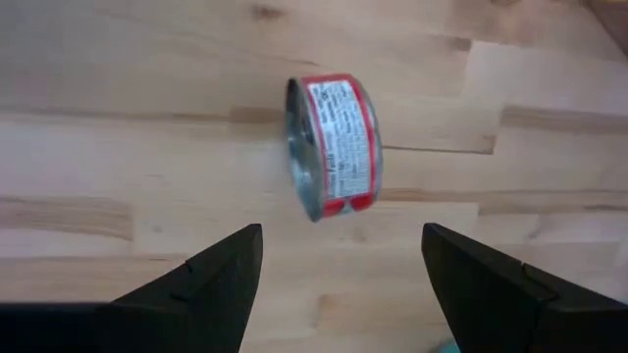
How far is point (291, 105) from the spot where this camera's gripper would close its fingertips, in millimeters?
119

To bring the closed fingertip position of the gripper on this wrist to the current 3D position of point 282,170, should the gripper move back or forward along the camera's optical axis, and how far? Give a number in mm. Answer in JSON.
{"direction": "forward", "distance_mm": 124}

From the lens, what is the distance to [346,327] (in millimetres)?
293

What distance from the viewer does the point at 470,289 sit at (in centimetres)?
8.1

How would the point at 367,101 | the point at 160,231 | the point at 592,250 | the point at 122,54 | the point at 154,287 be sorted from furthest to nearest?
the point at 592,250 > the point at 160,231 > the point at 122,54 > the point at 367,101 > the point at 154,287

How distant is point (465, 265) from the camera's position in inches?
3.23

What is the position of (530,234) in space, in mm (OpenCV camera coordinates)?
(213, 55, 315)

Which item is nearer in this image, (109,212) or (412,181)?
(109,212)

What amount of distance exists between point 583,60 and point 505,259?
11.36 inches

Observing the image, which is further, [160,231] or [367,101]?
[160,231]

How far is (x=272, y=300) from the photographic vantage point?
266 millimetres

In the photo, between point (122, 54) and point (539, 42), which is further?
point (539, 42)

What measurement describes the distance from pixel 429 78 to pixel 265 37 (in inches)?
4.88

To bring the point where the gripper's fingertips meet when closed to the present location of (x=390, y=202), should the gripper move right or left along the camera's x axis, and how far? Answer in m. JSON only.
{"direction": "right", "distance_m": 0.051}

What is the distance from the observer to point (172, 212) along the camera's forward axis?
0.738 ft

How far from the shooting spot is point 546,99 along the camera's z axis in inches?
10.66

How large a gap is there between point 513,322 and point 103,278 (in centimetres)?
25.8

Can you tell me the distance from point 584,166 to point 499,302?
1.062ft

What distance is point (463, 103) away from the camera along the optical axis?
0.252 metres

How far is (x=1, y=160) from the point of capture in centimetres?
19.2

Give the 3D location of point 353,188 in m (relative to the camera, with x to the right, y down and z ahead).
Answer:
(0.019, 0.005, 0.161)

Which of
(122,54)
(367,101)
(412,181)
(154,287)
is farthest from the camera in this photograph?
(412,181)

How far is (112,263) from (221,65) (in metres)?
0.160

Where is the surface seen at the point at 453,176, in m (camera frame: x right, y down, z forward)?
(0.117, -0.002, 0.271)

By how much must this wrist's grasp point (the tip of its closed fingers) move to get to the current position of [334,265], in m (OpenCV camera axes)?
(0.005, 0.054, 0.160)

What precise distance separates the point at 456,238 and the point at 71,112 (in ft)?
0.735

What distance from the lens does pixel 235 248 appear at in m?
0.083
